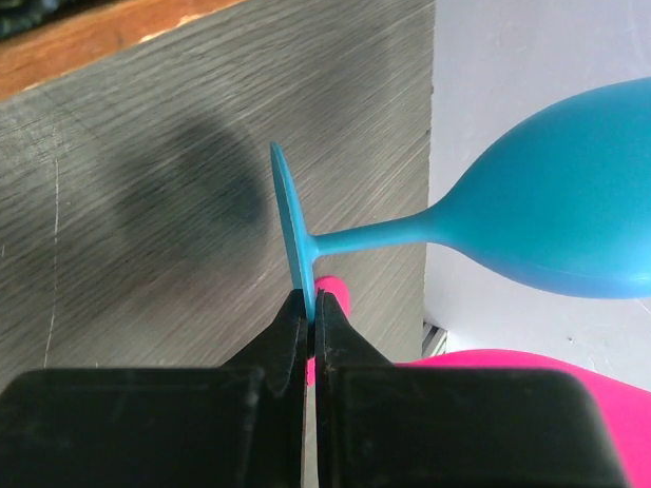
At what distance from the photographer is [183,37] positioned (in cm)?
12.5

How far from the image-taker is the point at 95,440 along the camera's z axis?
0.031 m

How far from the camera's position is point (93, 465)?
2.9cm

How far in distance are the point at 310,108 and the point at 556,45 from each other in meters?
0.206

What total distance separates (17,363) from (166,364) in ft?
0.174

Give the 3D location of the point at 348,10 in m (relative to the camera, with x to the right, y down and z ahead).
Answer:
(0.010, -0.105, 0.186)

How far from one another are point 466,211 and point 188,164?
0.308 feet

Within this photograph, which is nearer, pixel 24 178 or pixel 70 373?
pixel 70 373

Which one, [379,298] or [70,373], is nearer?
[70,373]

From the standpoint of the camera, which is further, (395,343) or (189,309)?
(395,343)

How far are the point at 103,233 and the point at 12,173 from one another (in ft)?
0.096

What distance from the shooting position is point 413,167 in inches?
11.54

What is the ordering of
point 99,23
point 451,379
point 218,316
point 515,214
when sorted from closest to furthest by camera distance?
point 451,379 → point 99,23 → point 515,214 → point 218,316

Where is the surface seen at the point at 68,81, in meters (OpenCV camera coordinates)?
(-0.065, -0.041, 0.103)

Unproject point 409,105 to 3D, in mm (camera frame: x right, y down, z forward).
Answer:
(53, -87, 263)

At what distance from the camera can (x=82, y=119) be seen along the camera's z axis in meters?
0.109

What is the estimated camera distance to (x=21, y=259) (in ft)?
0.347

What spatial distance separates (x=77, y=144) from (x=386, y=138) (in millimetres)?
178

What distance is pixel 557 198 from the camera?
0.383 ft

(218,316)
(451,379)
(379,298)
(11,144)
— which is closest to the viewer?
(451,379)

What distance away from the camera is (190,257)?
6.01 inches

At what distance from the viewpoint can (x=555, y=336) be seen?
428 millimetres

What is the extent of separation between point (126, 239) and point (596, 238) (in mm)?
138
